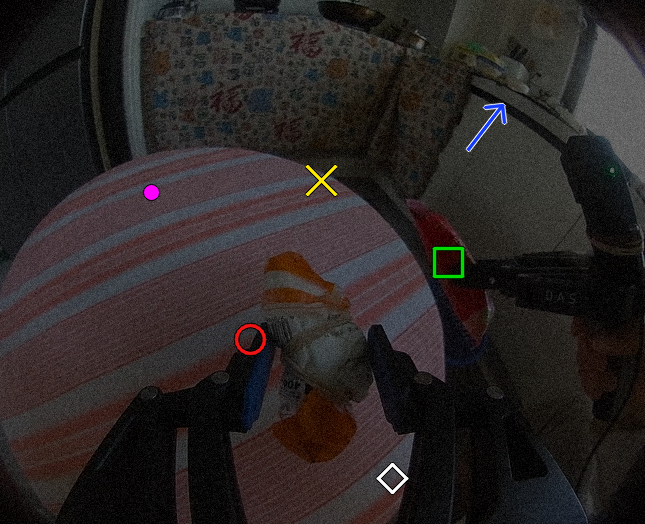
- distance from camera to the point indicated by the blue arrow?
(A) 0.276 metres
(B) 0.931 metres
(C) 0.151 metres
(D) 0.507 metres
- D
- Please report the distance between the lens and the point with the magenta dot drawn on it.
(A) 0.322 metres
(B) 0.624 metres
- A
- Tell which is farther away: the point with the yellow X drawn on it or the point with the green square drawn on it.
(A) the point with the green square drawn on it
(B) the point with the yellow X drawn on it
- B
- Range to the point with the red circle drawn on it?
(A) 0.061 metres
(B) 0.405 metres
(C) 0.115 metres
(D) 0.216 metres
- D
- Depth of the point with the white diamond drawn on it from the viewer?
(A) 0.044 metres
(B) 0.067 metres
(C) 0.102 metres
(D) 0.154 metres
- D
